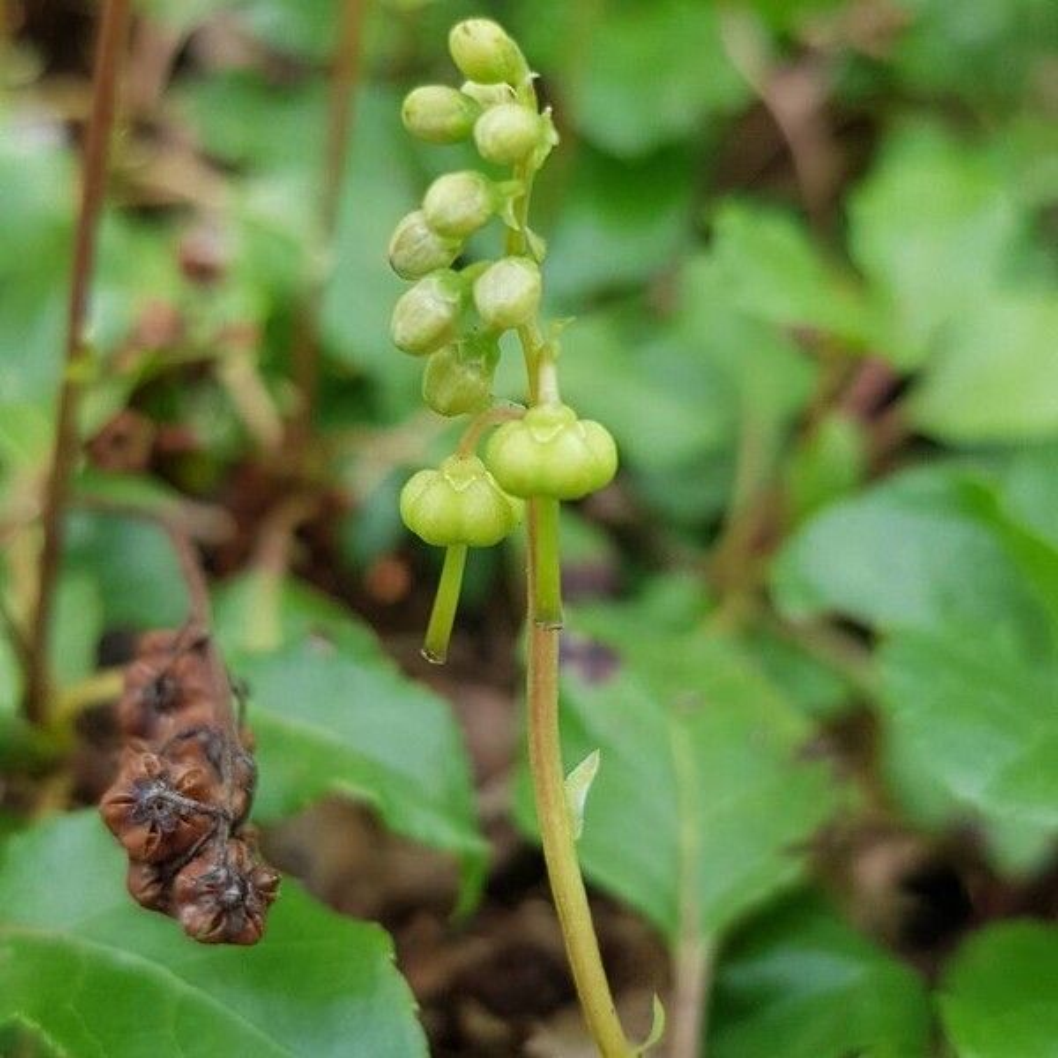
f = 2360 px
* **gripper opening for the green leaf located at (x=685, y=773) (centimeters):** 1.7
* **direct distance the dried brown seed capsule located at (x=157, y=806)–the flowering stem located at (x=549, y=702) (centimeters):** 1.6
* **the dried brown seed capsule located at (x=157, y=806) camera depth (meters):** 0.094
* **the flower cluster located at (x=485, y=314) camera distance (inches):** 3.4
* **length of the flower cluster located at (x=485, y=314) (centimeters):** 2.4
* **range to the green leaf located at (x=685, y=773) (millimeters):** 124
